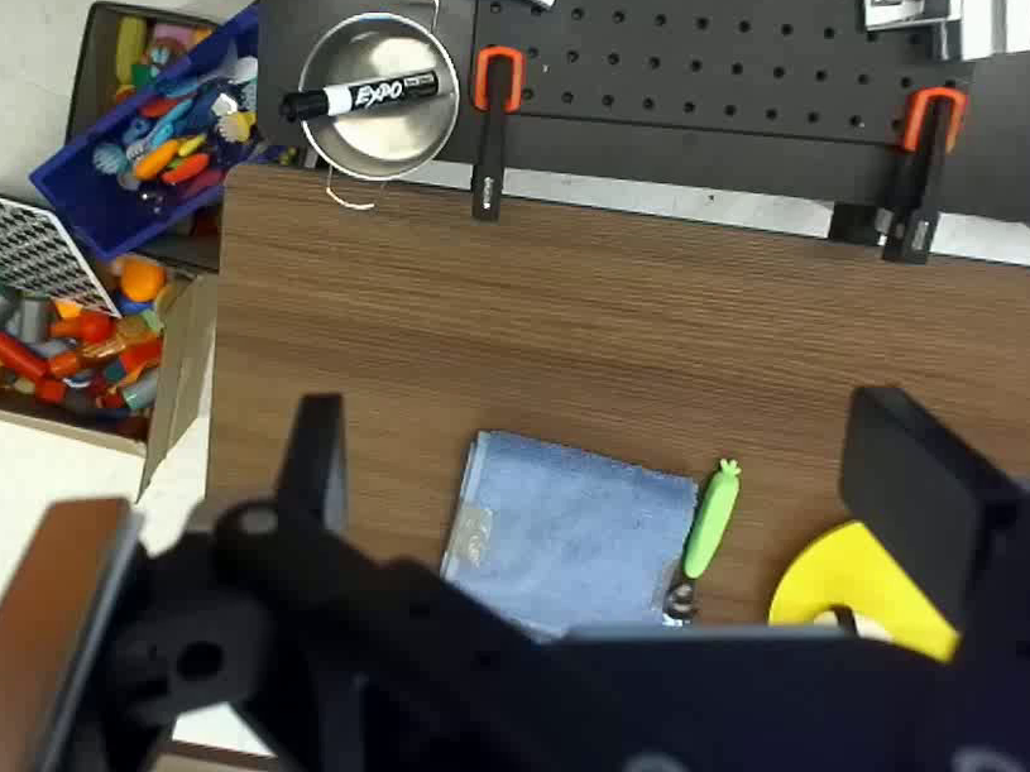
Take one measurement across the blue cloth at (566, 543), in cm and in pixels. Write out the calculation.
Real size: about 16.6 cm
Edges: (458, 516), (673, 570)
Apparent size = sqrt((673 - 458)^2 + (570 - 516)^2) = 222 px
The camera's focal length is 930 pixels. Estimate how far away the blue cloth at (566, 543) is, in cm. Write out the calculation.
Depth = focal length * real size / apparent size = 930 * 16.6 / 222 = 69.5 cm
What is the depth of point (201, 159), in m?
1.177
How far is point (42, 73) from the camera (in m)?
1.363
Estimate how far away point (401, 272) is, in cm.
68.1
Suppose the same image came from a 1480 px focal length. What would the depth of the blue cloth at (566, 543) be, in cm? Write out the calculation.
Depth = focal length * real size / apparent size = 1480 * 16.6 / 222 = 110.7 cm
